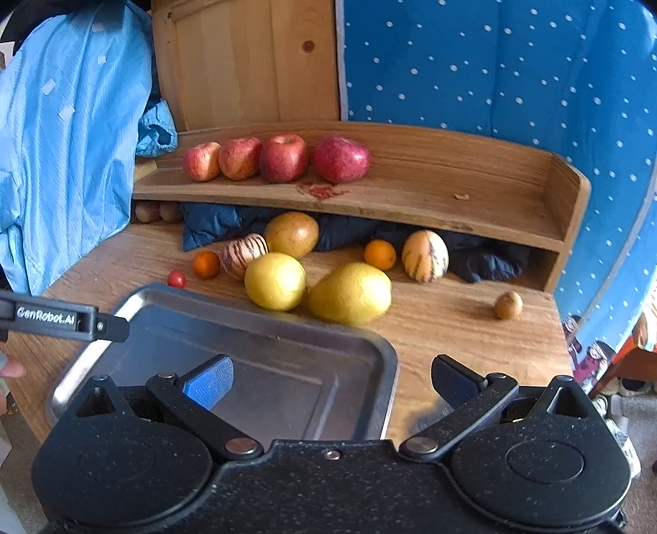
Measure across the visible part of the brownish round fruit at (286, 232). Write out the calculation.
True size ≈ 6.1 cm
Edges: (266, 227), (318, 240)
Apparent size = sqrt((318 - 266)^2 + (240 - 227)^2) = 54 px
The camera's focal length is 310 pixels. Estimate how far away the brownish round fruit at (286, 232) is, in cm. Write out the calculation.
Distance = focal length * true size / apparent size = 310 * 6.1 / 54 = 35.0 cm
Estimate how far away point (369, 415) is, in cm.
19.9
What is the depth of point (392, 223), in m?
0.34
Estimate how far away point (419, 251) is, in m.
0.29
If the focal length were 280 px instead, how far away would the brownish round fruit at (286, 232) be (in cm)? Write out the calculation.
Distance = focal length * true size / apparent size = 280 * 6.1 / 54 = 31.6 cm
